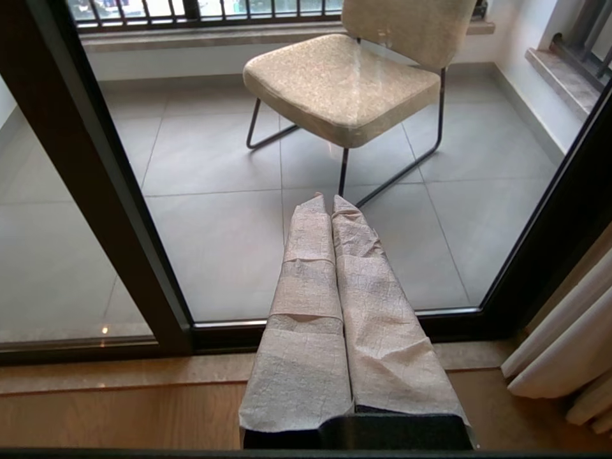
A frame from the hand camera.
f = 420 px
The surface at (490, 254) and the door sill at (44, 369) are 1.37 metres apart.
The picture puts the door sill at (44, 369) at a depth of 1.14 metres.
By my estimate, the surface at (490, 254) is 1.34 metres from the camera.
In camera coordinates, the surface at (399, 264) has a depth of 1.31 metres.
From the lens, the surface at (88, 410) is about 1.07 metres away.
